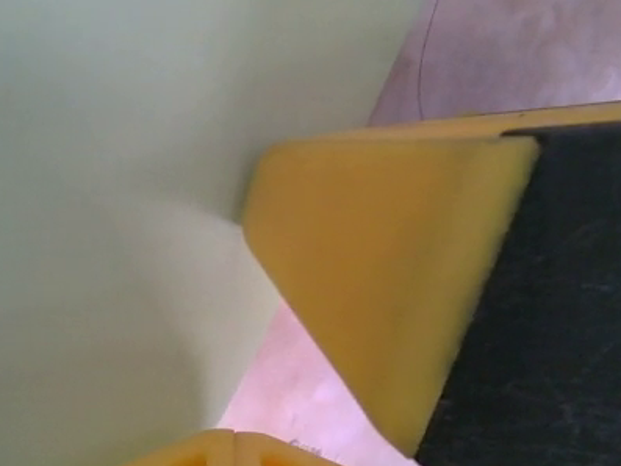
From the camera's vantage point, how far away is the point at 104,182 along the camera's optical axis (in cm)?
7.9

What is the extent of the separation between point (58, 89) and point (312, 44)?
0.042 meters

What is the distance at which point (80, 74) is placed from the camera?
73mm

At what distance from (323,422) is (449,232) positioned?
0.276 feet

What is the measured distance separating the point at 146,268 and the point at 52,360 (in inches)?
0.73

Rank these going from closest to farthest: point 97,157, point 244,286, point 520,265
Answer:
point 520,265 < point 97,157 < point 244,286

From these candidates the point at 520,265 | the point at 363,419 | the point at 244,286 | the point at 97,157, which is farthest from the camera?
the point at 363,419

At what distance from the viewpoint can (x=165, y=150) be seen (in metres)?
0.085

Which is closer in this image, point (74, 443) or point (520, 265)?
point (520, 265)

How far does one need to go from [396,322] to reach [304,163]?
2.9 centimetres

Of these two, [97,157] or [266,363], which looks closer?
[97,157]

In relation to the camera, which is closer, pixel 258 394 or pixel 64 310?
pixel 64 310

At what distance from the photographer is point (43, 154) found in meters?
0.073

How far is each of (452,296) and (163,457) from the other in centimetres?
4.5

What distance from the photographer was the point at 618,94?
0.180m

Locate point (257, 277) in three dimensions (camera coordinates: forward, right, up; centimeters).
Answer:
(10.5, -0.9, -0.8)

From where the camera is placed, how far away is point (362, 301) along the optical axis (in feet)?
0.221

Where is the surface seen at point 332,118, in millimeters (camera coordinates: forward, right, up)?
(105, 3, 19)

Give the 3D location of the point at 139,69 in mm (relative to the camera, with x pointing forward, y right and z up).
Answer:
(78, -22, 21)

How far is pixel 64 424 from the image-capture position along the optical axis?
86mm

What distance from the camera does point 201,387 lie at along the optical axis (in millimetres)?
103

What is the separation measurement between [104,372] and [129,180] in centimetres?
2.9

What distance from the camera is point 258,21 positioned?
0.089 metres
